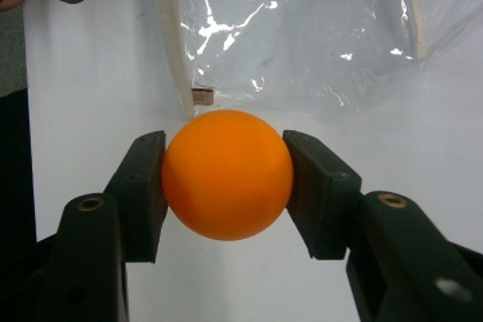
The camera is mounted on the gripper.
Across, is the orange ball @ column 226, row 164 bigger than 70 mm?
Answer:
No
which one is more distant the orange ball @ column 226, row 164 or the small brown tag @ column 203, row 95
Answer:
The small brown tag
